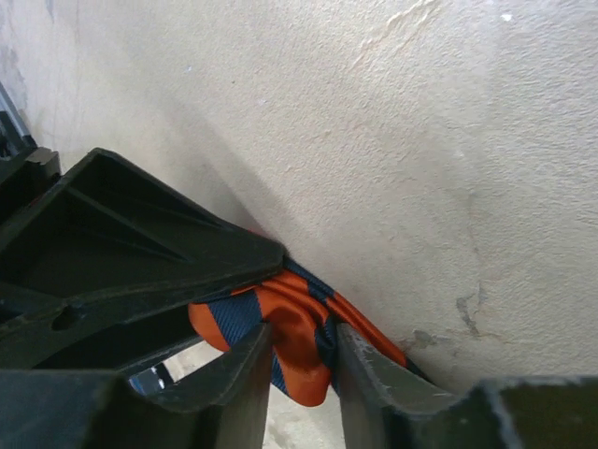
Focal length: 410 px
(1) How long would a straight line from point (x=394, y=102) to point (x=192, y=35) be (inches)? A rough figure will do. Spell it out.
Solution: four inches
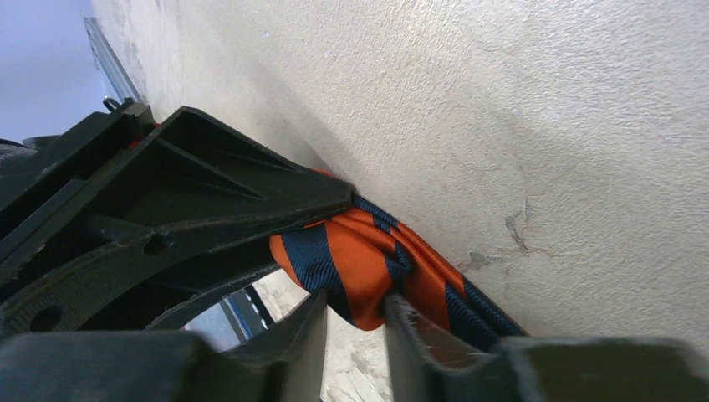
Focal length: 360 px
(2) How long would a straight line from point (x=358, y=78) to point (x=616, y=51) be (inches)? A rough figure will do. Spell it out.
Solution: three inches
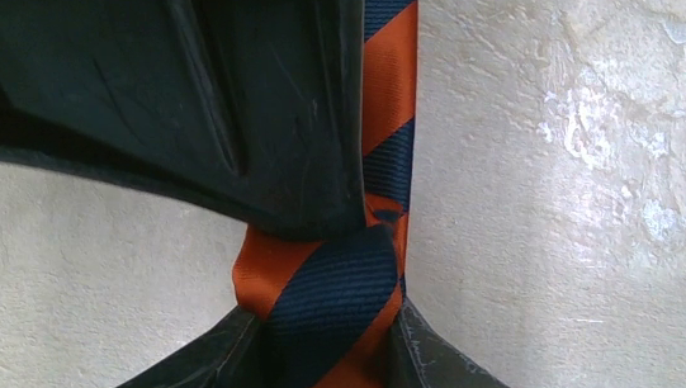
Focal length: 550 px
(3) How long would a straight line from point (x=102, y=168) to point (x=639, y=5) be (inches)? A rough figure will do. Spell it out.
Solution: six inches
